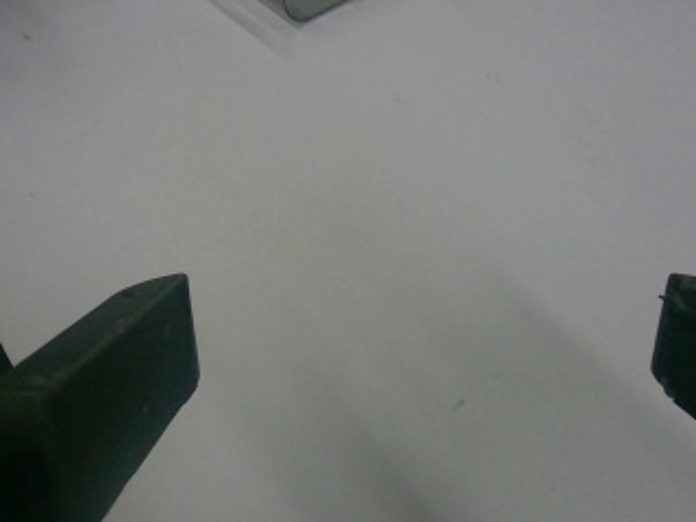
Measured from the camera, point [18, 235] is 8.9 inches away.
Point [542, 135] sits 9.7 inches from the camera.
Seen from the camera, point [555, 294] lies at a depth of 7.8 inches.
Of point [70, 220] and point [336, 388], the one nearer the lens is point [336, 388].
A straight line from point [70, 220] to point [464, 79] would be 8.7 inches long.
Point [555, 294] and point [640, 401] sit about 2.0 inches from each other.
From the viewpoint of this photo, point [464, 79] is 10.8 inches away.
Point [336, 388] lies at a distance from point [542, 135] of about 6.7 inches.
